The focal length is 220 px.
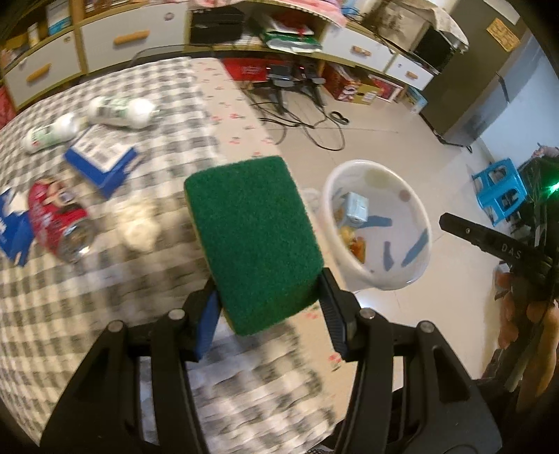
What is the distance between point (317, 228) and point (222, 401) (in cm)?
18.4

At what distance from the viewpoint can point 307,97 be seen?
33.87 inches

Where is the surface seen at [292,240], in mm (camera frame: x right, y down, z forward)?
(11, 10, 108)

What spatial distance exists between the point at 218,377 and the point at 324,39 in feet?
3.435

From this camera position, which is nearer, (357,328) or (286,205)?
(357,328)

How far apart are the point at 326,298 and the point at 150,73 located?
40.2 cm

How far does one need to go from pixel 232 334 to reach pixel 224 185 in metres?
0.115

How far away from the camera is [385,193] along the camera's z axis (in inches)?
12.52

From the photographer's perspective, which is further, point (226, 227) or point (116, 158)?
point (116, 158)

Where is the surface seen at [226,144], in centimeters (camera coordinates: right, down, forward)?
(-5.0, -8.7, 23.4)

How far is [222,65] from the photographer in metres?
0.314

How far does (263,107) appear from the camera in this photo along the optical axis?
749 mm

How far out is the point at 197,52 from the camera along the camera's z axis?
0.574m

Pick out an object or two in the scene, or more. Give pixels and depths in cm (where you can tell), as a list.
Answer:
- white trash bin (381, 224): 35.4 cm
- green sponge (252, 241): 10.2 cm
- desk (147, 196)

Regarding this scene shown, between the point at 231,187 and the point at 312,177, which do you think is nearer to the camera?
the point at 231,187

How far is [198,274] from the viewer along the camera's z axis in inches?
6.41

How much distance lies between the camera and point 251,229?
4.05 inches

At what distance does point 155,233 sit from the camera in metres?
0.162
